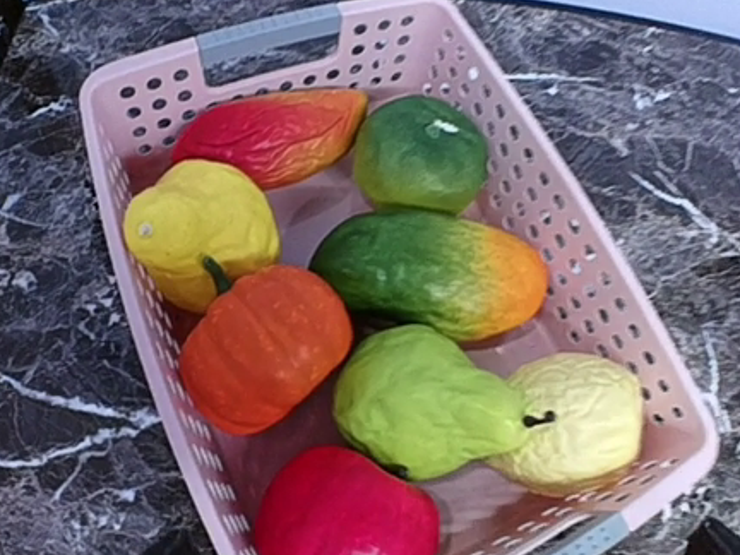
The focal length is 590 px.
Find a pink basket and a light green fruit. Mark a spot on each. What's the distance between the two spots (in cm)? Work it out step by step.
Pink basket: pixel (406, 41), depth ~ 33.8 cm
Light green fruit: pixel (415, 405), depth ~ 22.9 cm
Difference across the image ~ 18.7 cm
Depth difference = 33.8 - 22.9 = 10.9 cm
Total distance = sqrt(difference across the image**2 + depth difference**2) = sqrt(18.7**2 + 10.9**2) = 21.6 cm
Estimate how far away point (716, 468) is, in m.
0.320
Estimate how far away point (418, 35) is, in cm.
33.5
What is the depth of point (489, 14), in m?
0.446
